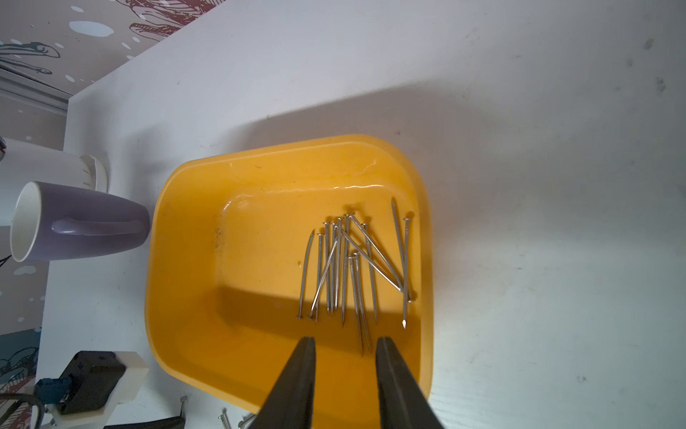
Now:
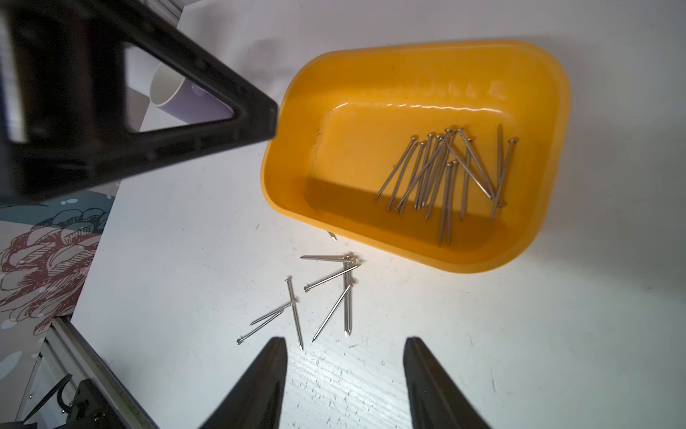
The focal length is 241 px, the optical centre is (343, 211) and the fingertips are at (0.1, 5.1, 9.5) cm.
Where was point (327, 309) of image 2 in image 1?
out of view
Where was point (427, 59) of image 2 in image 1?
[285, 157]
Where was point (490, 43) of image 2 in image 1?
[336, 138]
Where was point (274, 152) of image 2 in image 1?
[159, 287]
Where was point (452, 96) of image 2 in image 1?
[336, 176]
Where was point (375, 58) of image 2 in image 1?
[234, 162]
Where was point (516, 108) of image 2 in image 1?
[399, 183]
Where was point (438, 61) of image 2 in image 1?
[297, 157]
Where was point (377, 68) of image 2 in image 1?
[244, 168]
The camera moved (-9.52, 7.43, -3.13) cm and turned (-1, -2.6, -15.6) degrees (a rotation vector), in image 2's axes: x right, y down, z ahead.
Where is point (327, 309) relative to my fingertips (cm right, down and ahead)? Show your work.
Match in image 1: out of view, so can't triangulate
Depth by eye ≈ 26.0 cm
Right of the camera ≈ -1.8 cm
Down from the camera ≈ 9.8 cm
Offset = (right, down, depth) − fingertips = (-1.8, 9.8, 26.0) − (0.1, 5.1, 9.5) = (-1.9, 4.7, 16.5) cm
Between the fingers? no
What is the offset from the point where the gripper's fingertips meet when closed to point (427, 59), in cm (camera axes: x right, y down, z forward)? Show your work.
Match in image 1: (285, 157)
Lens distortion: small
Corrected for the turn = (285, 157) rotated by (1, 2.6, 15.6) degrees = (313, 141)
Shift in x = 313 − 427 = -114 px
Pixels from centre = 313 − 343 = -30 px
Depth = (focal length × move right − pixels from centre × move ahead) / shift = (241 × (-9.52) − (-30) × (-3.13)) / (-114) = (-2294.32 − 93.9) / (-114) = -2388.22 / (-114) = 20.9 cm
Right of the camera ≈ 7.3 cm
Down from the camera ≈ -12.3 cm
Offset = (right, down, depth) − fingertips = (7.3, -12.3, 20.9) − (0.1, 5.1, 9.5) = (7.2, -17.4, 11.4) cm
Between the fingers? no
